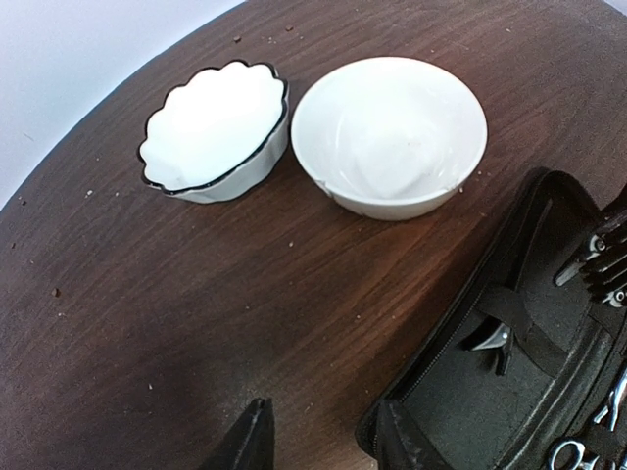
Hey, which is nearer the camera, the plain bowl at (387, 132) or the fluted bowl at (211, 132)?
plain bowl
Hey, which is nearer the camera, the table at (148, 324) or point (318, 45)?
table at (148, 324)
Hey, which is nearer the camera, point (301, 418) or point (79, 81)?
point (301, 418)
